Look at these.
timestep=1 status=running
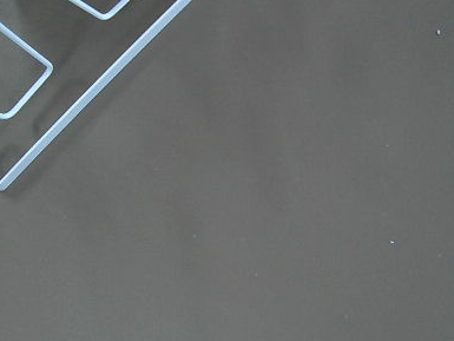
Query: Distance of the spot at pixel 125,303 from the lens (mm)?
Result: About 351 mm.
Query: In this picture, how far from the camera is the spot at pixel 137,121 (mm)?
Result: About 351 mm from the camera.
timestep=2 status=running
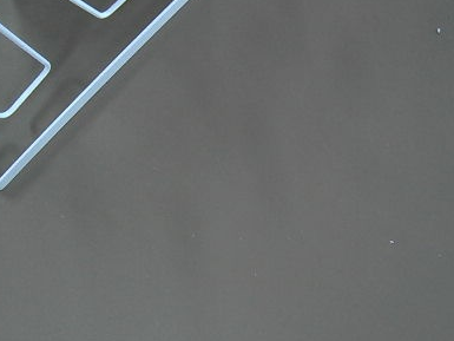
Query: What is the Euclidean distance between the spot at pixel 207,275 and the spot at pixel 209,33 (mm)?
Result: roughly 151 mm
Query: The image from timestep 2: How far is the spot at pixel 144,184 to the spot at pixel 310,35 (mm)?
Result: Looks like 138 mm.
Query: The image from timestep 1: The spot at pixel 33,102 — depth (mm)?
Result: Approximately 356 mm.
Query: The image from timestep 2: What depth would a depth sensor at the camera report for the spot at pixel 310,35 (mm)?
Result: I'd say 341 mm.
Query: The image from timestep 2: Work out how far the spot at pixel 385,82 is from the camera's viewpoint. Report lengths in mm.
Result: Estimated at 337 mm.
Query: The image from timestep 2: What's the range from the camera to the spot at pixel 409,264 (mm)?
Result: 335 mm or so.
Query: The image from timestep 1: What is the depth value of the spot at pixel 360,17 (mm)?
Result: Roughly 340 mm.
